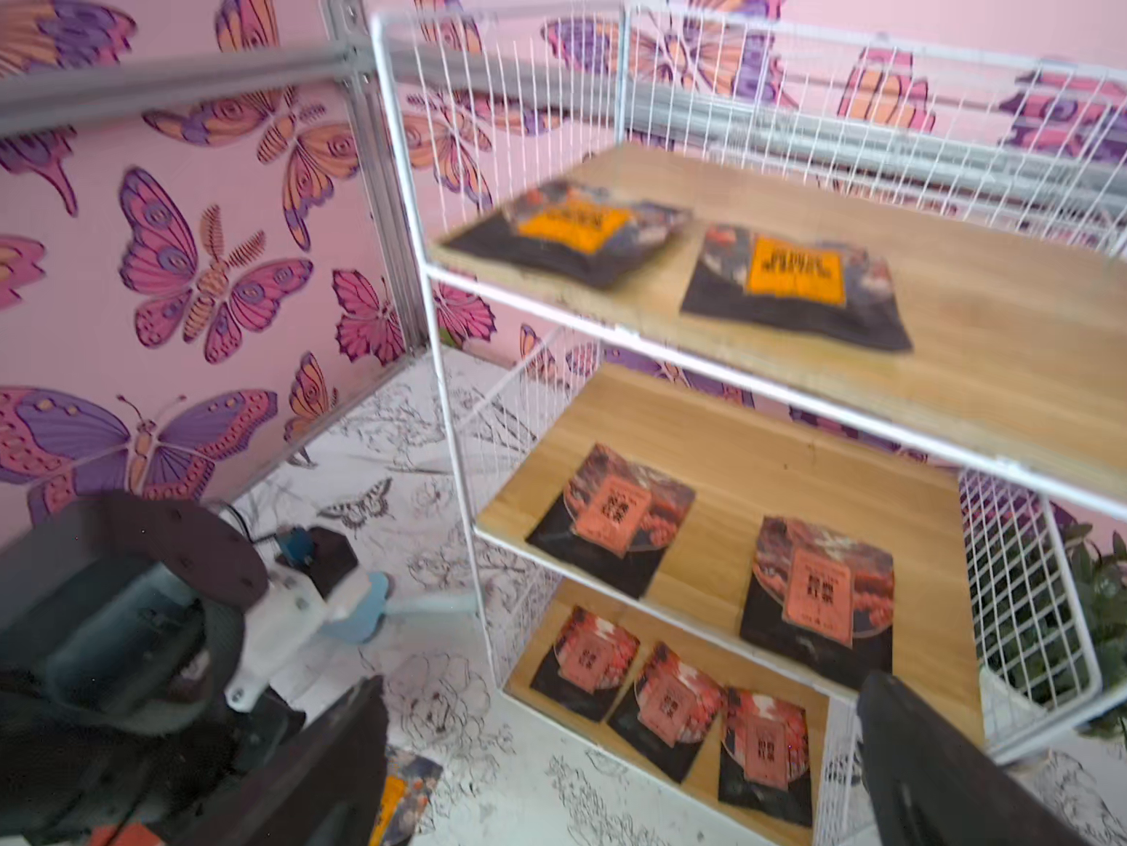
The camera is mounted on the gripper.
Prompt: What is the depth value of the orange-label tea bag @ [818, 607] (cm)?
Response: 27.7cm.

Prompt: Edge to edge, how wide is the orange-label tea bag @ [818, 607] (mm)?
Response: 38mm.

